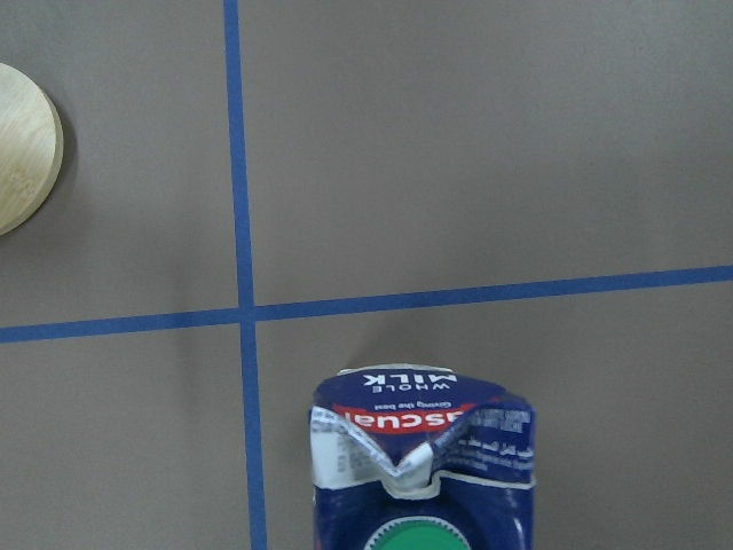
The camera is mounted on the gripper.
Can you estimate how far point <70, 189> is from point <229, 304> in centimetres? Format: JSON
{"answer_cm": 13.6}

what is distance of point <210, 486> to the camera
Report lengths in centimetres. Format: JSON
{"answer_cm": 33.4}

what is distance of point <686, 361> to the camera
Report lengths in centimetres. Format: JSON
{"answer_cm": 34.1}

If you measured straight from point <163, 453> to point <686, 361> with a ruler, what would you get in centimetres? Format: JSON
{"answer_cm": 33.9}

Guess how far point <513, 334> is from the lens. Report lengths in centimetres. Format: JSON
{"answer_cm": 34.5}

More than 10 centimeters between the camera and point <163, 453>? Format: JSON
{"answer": true}

What is the direct line distance between point <159, 169> and point <210, 486> in centimetres? Format: JSON
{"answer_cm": 21.1}

I'd like the distance from the camera to point <229, 304>. Report lengths in centimetres. Format: JSON
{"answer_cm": 34.9}

